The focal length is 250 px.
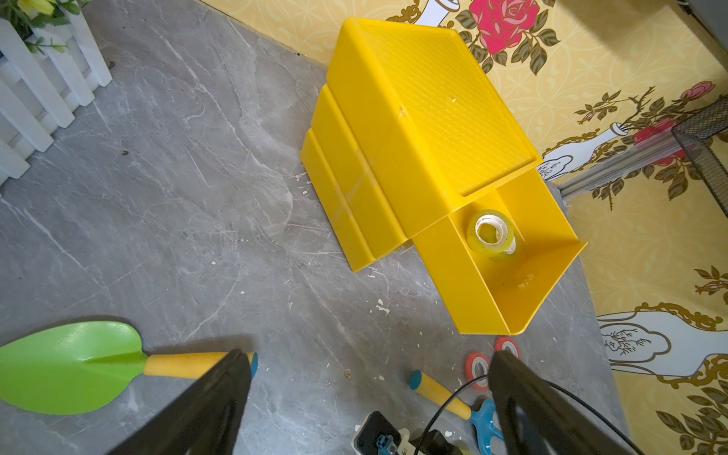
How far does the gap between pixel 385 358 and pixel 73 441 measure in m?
0.321

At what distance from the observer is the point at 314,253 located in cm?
38.2

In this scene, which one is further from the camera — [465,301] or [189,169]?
[189,169]

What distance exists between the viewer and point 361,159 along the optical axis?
0.941 feet

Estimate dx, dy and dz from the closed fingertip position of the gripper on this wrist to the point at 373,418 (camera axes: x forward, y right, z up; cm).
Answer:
(14.7, 0.7, -12.6)

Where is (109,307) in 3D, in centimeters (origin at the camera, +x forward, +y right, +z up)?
(26.5, -26.8, -8.5)

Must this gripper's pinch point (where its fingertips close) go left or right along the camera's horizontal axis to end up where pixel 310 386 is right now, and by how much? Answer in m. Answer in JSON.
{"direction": "left", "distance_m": 0.069}

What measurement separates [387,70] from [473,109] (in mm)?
115

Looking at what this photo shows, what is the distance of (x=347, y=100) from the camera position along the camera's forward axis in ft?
0.907

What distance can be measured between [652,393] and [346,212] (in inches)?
31.30

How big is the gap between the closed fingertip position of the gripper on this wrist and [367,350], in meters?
0.294

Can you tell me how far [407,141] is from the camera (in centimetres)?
22.7

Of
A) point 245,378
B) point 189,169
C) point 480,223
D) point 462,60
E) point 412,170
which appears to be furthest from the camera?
point 189,169

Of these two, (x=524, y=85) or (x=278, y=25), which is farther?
(x=524, y=85)

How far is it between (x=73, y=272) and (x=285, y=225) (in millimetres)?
221

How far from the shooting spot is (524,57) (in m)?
0.525

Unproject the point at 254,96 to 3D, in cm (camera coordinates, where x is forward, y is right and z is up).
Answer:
(43.8, -19.3, 20.1)

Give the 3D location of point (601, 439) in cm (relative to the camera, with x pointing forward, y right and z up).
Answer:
(5.6, 5.2, -4.5)

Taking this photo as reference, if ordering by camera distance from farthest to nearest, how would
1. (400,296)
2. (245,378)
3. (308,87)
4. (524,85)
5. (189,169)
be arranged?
(524,85), (308,87), (400,296), (189,169), (245,378)

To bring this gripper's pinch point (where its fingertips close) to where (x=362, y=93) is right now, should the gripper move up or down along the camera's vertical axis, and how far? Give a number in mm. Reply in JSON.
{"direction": "up", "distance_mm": 169}

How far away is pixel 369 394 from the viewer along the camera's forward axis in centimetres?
34.2

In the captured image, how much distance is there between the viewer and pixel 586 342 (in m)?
0.575

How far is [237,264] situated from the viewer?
0.332 m

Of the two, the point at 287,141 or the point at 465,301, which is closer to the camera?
the point at 465,301

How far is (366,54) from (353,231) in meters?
0.195

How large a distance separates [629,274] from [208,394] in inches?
36.79

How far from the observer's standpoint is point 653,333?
59.0 cm
